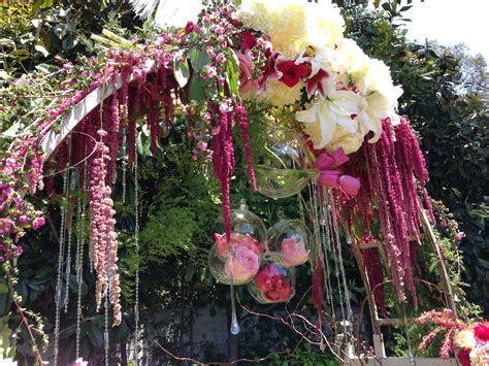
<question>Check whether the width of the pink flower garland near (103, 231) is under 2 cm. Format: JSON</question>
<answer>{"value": false}</answer>
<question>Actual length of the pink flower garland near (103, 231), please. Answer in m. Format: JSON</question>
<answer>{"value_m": 0.410}</answer>
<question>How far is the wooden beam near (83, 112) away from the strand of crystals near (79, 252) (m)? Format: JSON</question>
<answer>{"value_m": 0.385}</answer>
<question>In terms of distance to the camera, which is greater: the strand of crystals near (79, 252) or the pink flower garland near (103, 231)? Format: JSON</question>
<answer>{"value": "strand of crystals"}</answer>
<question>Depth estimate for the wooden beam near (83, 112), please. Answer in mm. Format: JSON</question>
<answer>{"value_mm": 1725}</answer>
